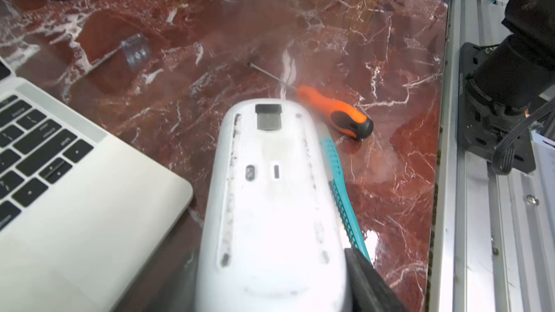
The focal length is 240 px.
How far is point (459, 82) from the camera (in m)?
0.319
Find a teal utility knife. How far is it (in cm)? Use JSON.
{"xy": [332, 164], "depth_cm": 21.2}
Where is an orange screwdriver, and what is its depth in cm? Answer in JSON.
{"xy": [347, 119], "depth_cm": 23.5}
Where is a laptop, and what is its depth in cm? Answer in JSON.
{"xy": [54, 208], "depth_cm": 17.0}
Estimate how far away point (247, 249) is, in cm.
8.0
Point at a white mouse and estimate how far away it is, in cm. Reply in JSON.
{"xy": [270, 278], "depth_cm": 7.4}
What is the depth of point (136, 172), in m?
0.192
